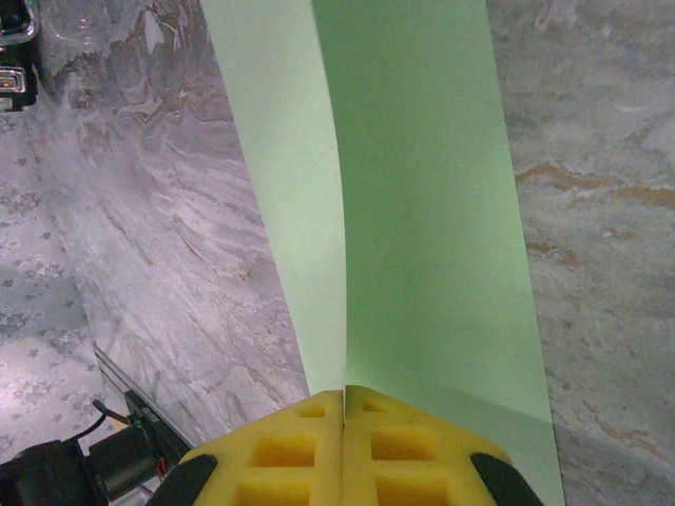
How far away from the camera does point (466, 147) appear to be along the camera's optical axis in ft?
0.287

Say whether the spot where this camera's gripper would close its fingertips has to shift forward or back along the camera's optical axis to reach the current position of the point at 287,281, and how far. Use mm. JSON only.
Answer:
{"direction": "forward", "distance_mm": 74}

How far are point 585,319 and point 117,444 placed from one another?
0.483m

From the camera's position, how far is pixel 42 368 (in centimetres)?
64.0

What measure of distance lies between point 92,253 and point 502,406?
49.3 cm

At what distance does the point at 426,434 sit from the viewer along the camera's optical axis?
7.0 cm

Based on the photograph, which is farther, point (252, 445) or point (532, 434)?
point (532, 434)

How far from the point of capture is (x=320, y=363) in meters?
0.162

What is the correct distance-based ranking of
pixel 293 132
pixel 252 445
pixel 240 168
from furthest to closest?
pixel 240 168 > pixel 293 132 > pixel 252 445

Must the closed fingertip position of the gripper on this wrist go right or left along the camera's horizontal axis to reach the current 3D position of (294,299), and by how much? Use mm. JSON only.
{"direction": "left", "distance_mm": 19}

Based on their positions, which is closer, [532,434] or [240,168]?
[532,434]

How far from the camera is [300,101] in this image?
125 mm

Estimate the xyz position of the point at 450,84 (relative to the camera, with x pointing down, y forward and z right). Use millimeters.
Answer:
(-35, 85, 23)

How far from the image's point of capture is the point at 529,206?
0.289 feet

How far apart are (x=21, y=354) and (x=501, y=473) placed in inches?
30.27

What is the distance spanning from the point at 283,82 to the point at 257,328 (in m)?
0.120

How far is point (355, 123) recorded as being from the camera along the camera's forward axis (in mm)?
94

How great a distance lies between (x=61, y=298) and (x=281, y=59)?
2.266ft

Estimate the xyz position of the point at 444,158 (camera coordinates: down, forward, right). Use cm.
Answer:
(-2.1, 8.9, 2.3)

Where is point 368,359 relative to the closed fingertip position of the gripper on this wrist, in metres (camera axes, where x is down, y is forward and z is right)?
(-0.007, 0.015, 0.007)

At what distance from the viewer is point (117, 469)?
1.358ft

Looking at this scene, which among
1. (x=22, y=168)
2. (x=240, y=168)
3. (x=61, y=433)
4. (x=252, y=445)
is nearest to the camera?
(x=252, y=445)

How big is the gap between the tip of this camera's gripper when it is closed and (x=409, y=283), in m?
0.033

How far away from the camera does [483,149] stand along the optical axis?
0.087 m

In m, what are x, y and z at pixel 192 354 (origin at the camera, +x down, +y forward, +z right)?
(0.073, 0.297, -0.106)

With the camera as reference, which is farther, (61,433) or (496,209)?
(61,433)

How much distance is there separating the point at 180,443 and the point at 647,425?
414 mm
